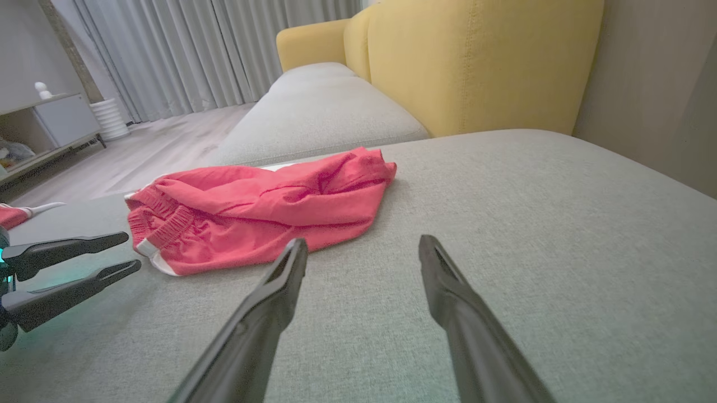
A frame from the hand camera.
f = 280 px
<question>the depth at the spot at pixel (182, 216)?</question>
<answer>Approximately 10.1 in.</answer>
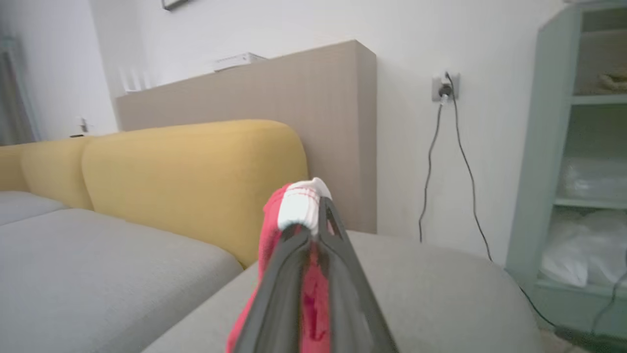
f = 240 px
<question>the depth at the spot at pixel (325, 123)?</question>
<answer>Approximately 32.6 in.</answer>
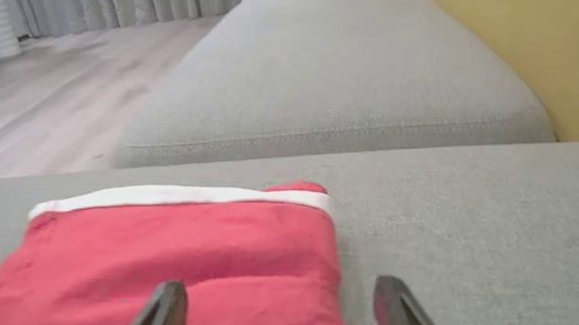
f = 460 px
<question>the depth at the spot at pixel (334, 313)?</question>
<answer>Approximately 6.9 in.</answer>
